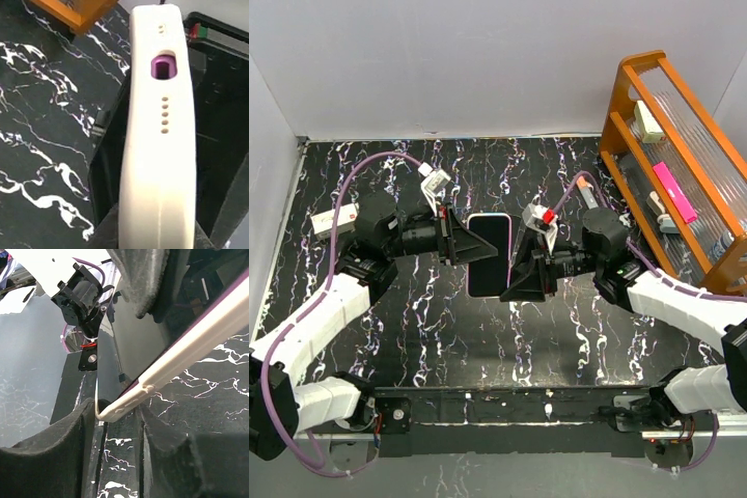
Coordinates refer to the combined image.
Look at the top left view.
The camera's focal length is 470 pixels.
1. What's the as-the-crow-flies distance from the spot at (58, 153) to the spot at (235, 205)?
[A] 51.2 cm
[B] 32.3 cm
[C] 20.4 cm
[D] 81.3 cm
B
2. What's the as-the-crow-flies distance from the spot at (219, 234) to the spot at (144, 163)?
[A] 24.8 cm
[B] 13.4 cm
B
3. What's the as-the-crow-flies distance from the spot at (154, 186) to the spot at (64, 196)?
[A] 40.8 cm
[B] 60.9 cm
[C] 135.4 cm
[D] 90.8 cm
A
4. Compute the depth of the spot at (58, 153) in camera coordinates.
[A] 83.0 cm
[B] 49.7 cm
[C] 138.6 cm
B
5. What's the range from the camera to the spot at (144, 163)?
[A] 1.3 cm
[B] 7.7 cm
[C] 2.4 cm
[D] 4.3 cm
B
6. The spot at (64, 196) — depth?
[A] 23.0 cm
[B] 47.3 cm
B
